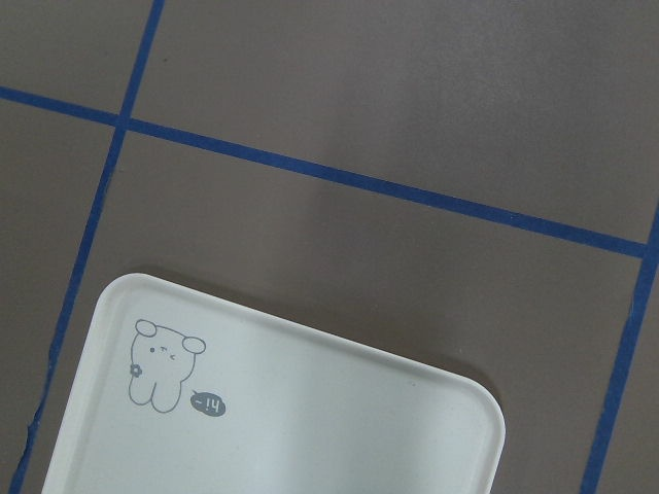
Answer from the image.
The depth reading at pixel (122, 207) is 382 millimeters.
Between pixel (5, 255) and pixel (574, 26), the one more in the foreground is pixel (574, 26).
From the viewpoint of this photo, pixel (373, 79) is 355 millimeters away.
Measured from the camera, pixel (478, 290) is 333 millimeters away.
